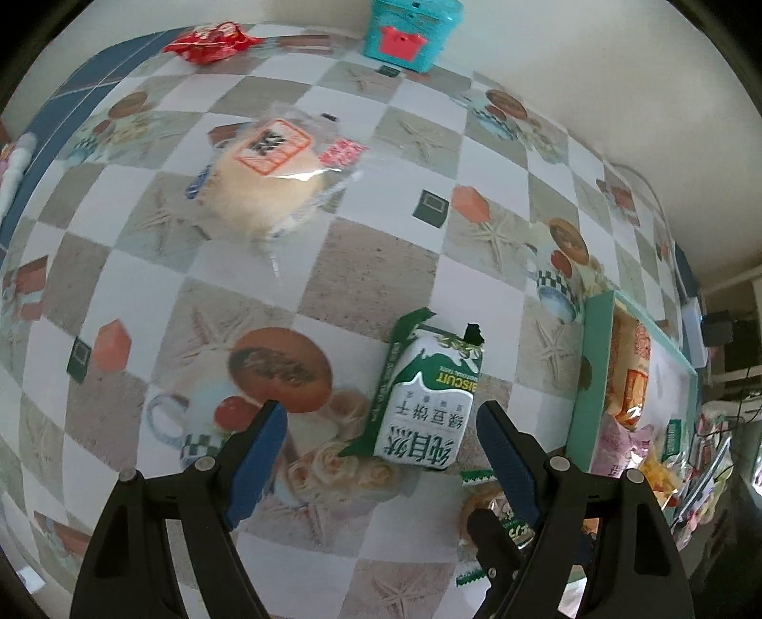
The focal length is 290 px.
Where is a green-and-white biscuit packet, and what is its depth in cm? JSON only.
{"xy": [424, 394], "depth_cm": 12.5}
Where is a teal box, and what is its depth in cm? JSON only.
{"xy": [599, 308], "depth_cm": 17.8}
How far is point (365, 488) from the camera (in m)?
0.134
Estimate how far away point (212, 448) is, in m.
0.119
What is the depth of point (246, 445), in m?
0.078
